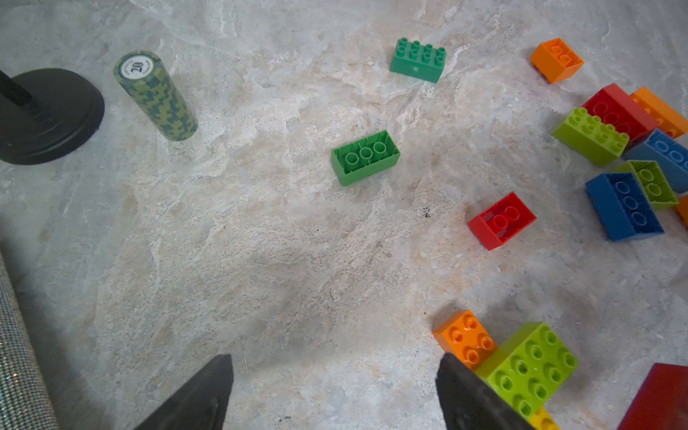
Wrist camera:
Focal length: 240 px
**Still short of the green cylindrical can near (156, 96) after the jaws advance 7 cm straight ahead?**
Yes.

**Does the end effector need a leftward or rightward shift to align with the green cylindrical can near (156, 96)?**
Left.

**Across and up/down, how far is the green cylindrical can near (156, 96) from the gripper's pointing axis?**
Left by 15.8 cm; up by 8.7 cm.

